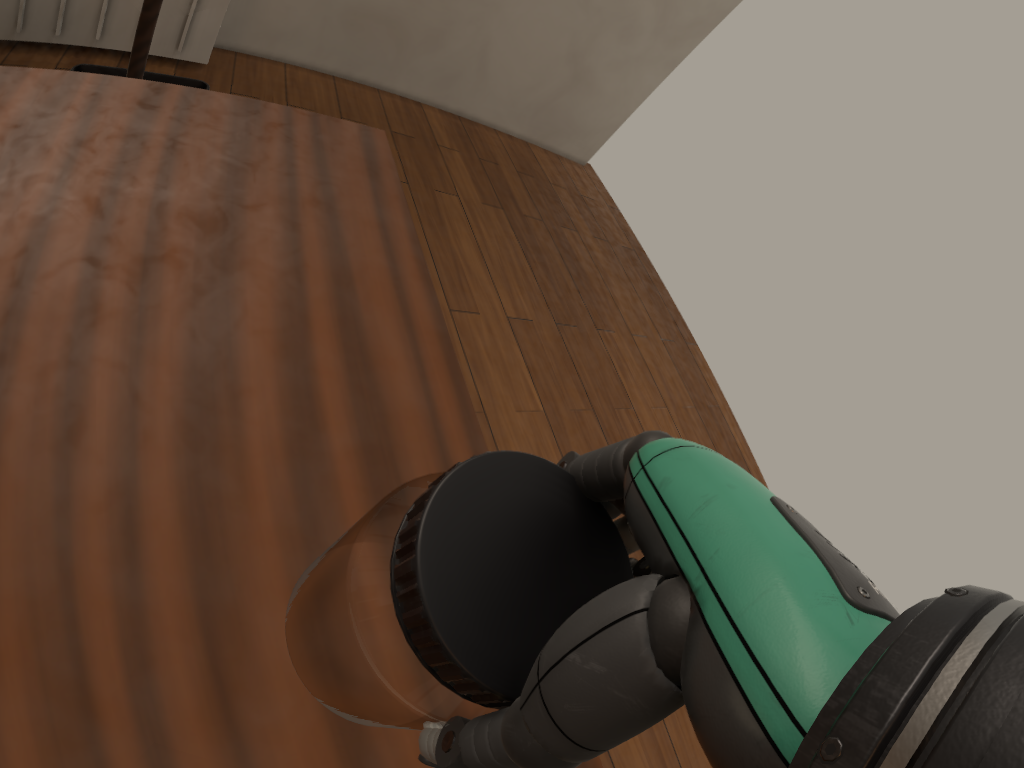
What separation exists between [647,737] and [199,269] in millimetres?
1506

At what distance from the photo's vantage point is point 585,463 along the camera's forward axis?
0.164m

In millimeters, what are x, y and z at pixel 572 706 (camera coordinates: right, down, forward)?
(12, 63, 90)

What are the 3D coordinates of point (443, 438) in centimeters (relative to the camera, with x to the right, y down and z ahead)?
(-4.9, 3.9, 37.8)

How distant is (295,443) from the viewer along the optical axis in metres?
0.306

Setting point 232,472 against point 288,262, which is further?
point 288,262

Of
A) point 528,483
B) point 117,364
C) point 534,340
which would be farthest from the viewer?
point 534,340

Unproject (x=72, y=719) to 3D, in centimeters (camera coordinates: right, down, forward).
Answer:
(-20.4, 15.6, 15.0)

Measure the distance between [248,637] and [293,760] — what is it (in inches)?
2.71

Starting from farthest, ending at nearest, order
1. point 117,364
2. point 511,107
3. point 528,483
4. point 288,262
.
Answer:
point 511,107, point 288,262, point 117,364, point 528,483

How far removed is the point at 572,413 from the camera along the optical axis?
176.0cm

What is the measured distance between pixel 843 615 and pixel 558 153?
129.43 inches

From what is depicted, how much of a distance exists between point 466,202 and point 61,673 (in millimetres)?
2126

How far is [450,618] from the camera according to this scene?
0.118 metres

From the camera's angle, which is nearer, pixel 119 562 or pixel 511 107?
pixel 119 562

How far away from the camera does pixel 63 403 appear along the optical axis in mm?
223

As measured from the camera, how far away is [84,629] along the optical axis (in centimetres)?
17.7

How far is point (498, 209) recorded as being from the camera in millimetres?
2211

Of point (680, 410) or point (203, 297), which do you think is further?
point (680, 410)

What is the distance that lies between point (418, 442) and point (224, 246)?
207 millimetres

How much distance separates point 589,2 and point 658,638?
280.0cm

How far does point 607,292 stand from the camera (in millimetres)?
2379

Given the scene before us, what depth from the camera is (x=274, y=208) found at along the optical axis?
395 mm
